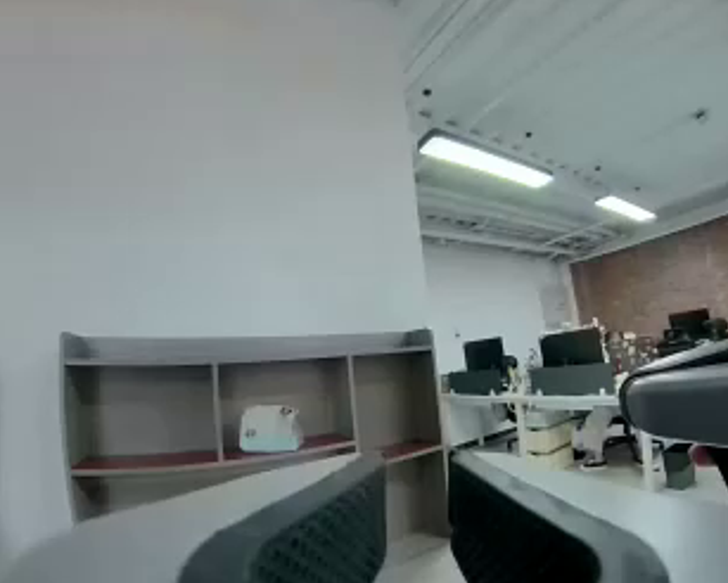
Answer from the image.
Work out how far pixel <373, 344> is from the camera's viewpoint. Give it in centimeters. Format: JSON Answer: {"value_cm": 103.0}
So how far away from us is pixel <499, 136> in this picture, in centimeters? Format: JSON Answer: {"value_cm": 258.3}
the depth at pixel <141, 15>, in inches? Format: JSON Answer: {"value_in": 36.0}
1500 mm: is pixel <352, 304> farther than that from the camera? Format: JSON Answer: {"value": false}
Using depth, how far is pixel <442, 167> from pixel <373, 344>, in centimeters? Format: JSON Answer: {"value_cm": 240.8}
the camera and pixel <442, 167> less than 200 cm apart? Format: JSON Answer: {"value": false}
